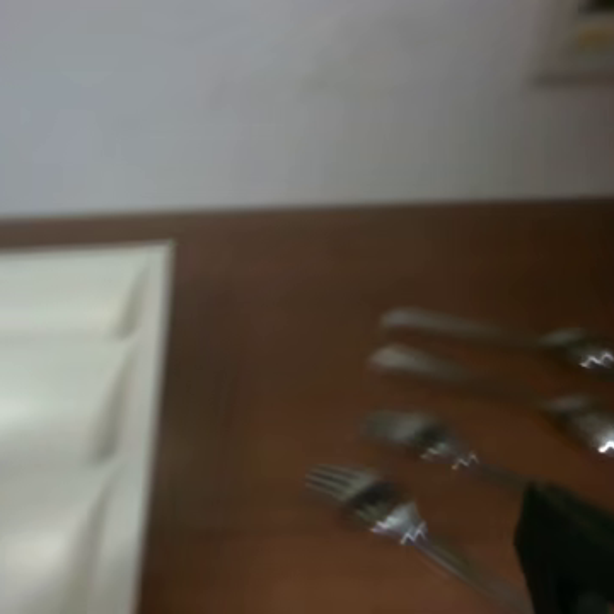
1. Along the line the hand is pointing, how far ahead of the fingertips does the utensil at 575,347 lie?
Roughly 299 millimetres ahead of the tips.
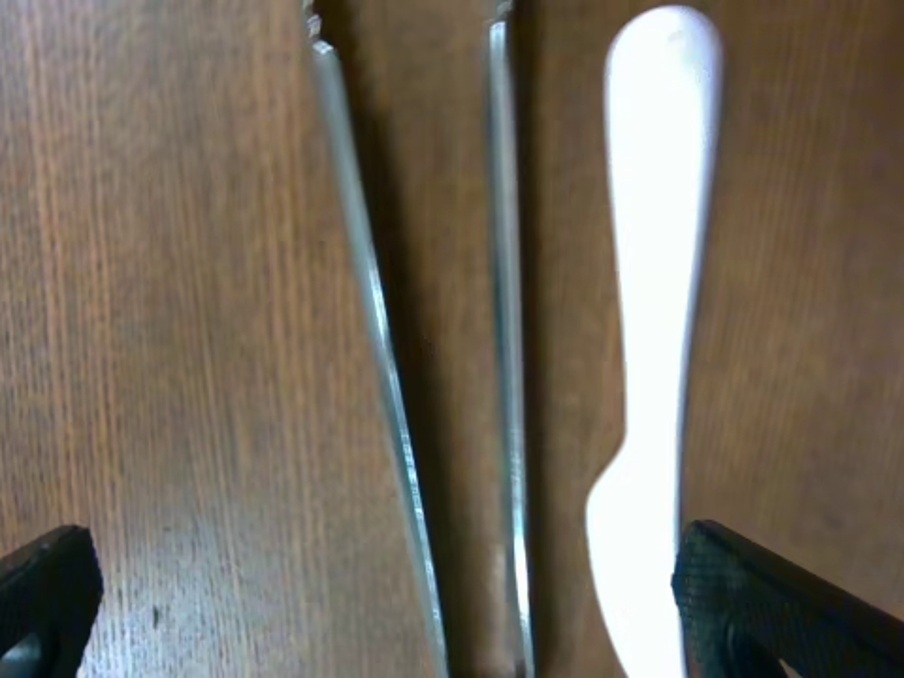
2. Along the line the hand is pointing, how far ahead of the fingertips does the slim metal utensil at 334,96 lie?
Roughly 64 millimetres ahead of the tips.
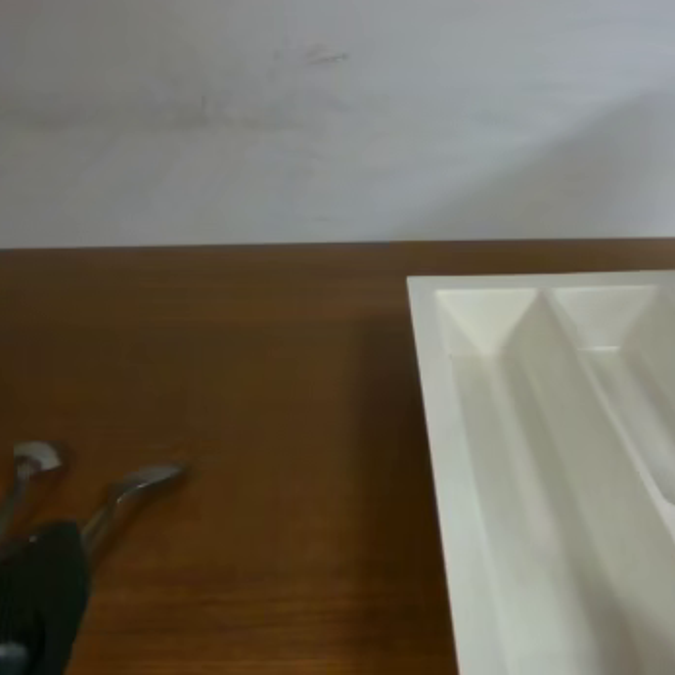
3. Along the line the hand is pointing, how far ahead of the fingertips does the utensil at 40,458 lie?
Roughly 212 millimetres ahead of the tips.
